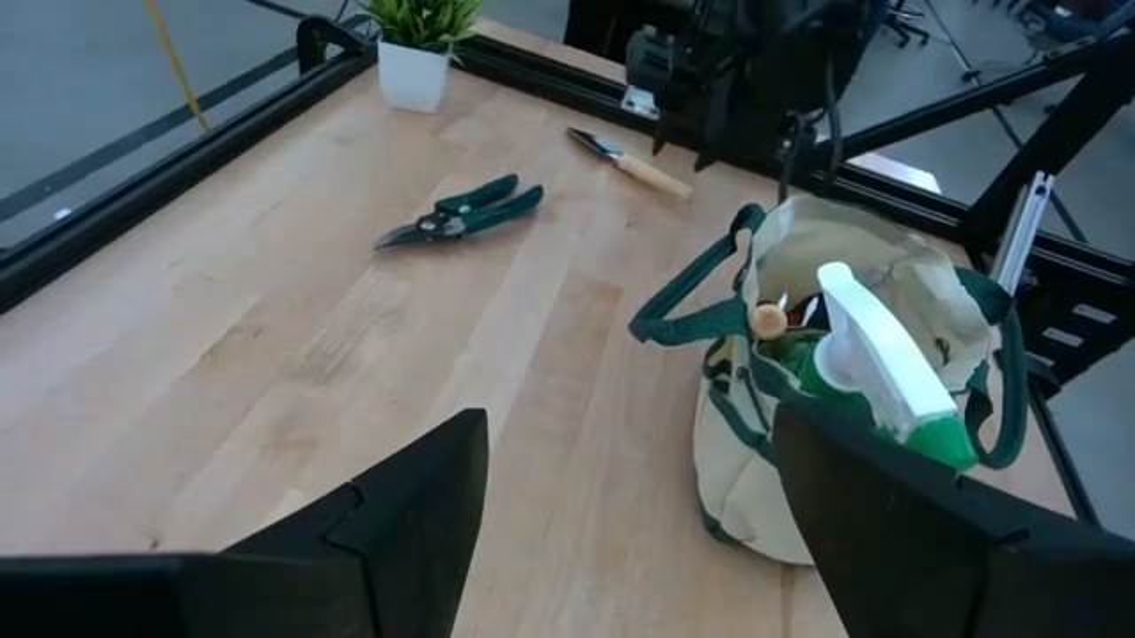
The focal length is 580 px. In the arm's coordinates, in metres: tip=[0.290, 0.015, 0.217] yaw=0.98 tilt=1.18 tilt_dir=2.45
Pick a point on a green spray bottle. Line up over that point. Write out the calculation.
Green spray bottle: at (887, 362)
Spot straight below the gripper: below the image
Offset right in the image ≈ 0.104 m
Offset up in the image ≈ 0.064 m
Image right, in the arm's axes = (cos(yaw), sin(yaw)) = (cos(0.98), sin(0.98)) = (0.557, 0.830)
Image up, in the arm's axes = (-sin(yaw), cos(yaw)) = (-0.830, 0.557)
Move = offset right × image right + offset up × image up = 0.104 × (0.557, 0.830) + 0.064 × (-0.830, 0.557) = (0.005, 0.122) m
New position = tip + move = (0.290, 0.015) + (0.005, 0.122) = (0.295, 0.137) m
Length of the move = √(0.005² + 0.122²) = 0.122 m
Already lined up (within 0.02 m)? 0.122 ≥ 0.02, so no
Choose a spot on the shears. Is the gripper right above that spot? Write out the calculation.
Shears: at (458, 213)
Spot straight below the gripper: below the image
Offset right in the image ≈ -0.061 m
Offset up in the image ≈ 0.352 m
Image right, in the arm's axes = (cos(yaw), sin(yaw)) = (cos(0.98), sin(0.98)) = (0.557, 0.830)
Image up, in the arm's axes = (-sin(yaw), cos(yaw)) = (-0.830, 0.557)
Move = offset right × image right + offset up × image up = -0.061 × (0.557, 0.830) + 0.352 × (-0.830, 0.557) = (-0.326, 0.145) m
New position = tip + move = (0.290, 0.015) + (-0.326, 0.145) = (-0.036, 0.160) m
Length of the move = √((-0.326)² + 0.145²) = 0.357 m
Lined up (within 0.02 m)? 0.357 ≥ 0.02, so no
